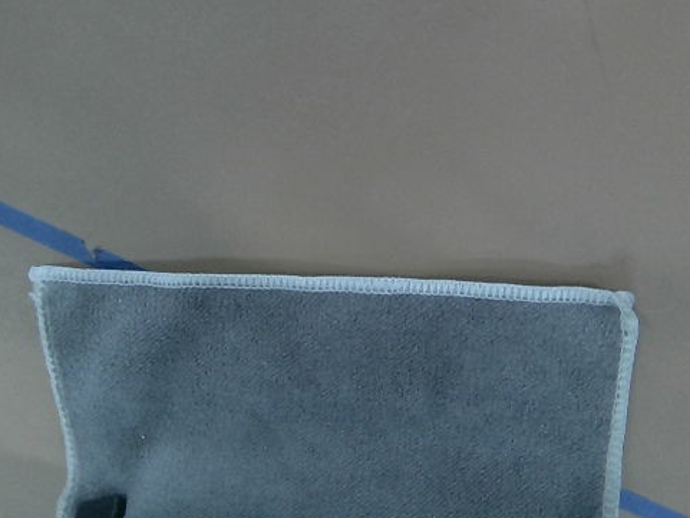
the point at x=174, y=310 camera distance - 26.8 centimetres
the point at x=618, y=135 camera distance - 21.9 centimetres
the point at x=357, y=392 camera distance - 27.2 centimetres
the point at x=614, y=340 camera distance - 25.0 centimetres
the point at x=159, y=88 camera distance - 23.4 centimetres
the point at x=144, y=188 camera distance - 25.1 centimetres
